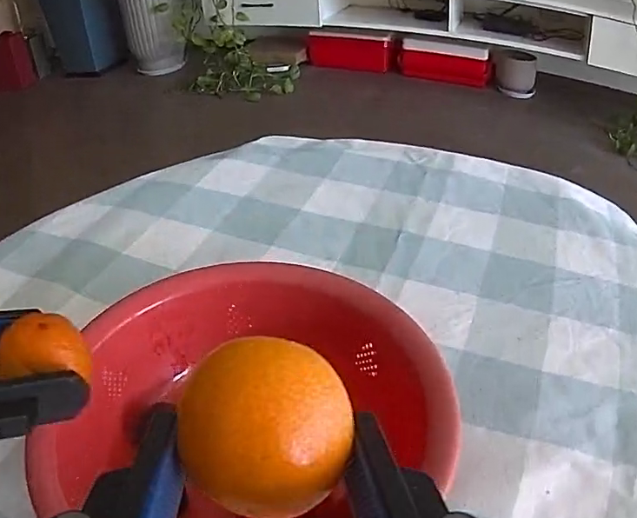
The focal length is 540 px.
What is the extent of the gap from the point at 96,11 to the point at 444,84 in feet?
5.26

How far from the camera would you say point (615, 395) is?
287 millimetres

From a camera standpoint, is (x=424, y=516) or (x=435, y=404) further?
(x=435, y=404)

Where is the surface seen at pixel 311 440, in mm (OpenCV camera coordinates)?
(-1, 35, 99)

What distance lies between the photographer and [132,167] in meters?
1.59

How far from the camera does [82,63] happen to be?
7.623 ft

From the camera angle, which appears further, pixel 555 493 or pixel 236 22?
pixel 236 22

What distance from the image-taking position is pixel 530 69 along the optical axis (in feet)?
6.03

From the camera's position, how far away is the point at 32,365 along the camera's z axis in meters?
0.16

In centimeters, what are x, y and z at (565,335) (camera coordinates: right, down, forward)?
(16.7, 4.8, 32.9)

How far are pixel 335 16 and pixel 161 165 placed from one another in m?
0.96

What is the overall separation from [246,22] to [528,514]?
81.74 inches

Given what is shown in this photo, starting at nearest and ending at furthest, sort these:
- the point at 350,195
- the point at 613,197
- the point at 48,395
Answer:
the point at 48,395
the point at 350,195
the point at 613,197

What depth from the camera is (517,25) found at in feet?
5.96

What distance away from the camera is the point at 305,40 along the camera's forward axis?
6.975ft

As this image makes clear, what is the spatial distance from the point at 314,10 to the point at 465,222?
1.71 m

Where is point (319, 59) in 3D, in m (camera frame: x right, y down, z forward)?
(0.017, -0.833, 2.122)

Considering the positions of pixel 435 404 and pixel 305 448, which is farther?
pixel 435 404

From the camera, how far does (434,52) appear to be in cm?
192.0

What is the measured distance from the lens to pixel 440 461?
0.657ft

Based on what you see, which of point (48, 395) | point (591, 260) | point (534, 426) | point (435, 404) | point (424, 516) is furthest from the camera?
point (591, 260)

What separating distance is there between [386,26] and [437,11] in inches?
10.80

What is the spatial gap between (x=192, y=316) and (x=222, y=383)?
196 mm
